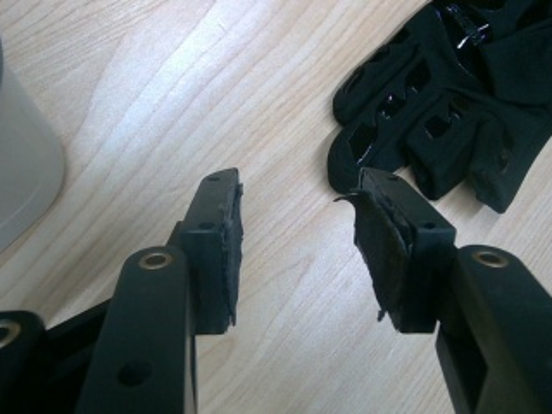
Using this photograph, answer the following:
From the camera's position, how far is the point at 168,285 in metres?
0.069

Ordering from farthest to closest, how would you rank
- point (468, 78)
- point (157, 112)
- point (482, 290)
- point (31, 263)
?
point (468, 78) → point (157, 112) → point (31, 263) → point (482, 290)

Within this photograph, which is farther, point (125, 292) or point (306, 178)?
point (306, 178)

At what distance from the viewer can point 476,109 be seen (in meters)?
0.187

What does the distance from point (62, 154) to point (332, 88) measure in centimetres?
12.7

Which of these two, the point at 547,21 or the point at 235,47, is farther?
the point at 547,21

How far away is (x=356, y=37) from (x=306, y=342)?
156mm

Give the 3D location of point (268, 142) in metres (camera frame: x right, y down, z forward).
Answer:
(-0.004, -0.031, 0.177)

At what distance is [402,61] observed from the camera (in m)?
0.186

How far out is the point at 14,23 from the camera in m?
0.166

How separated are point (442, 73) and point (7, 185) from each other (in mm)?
192

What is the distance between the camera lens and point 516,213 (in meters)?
0.197

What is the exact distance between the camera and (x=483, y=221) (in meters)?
0.192

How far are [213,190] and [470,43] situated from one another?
0.568 feet

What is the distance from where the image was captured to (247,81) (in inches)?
7.14

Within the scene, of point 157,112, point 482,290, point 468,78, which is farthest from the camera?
point 468,78

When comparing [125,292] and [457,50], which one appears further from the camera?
[457,50]

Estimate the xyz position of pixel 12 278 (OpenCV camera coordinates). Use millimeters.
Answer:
(-104, 28, 146)

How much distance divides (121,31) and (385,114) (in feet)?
0.426

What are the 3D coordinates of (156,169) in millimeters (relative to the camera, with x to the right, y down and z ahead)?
(-53, -16, 165)

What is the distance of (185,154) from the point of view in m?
0.169

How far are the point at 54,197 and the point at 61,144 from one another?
0.025 meters

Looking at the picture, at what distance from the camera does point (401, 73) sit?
0.183 meters
